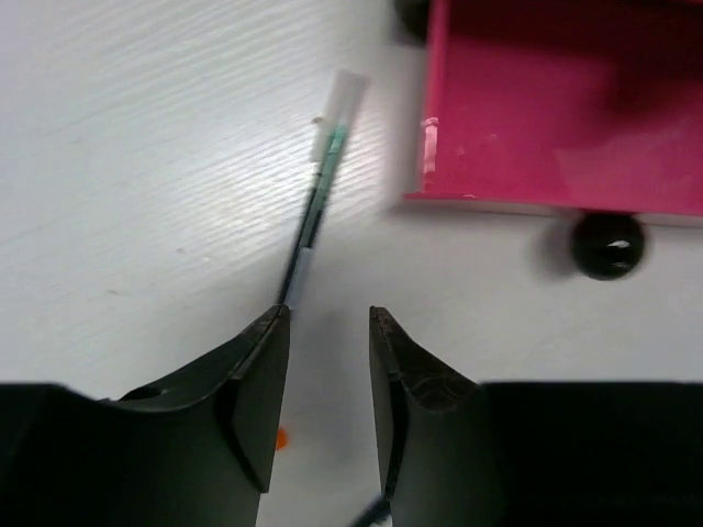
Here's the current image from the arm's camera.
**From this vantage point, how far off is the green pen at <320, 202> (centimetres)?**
20.4cm

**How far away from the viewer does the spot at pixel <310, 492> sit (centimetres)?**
21.7cm

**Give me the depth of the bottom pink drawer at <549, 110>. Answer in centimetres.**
19.7cm

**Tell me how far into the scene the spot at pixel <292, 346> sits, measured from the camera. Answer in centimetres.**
21.0cm

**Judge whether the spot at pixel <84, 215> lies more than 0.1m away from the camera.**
yes

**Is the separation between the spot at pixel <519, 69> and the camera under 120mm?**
no

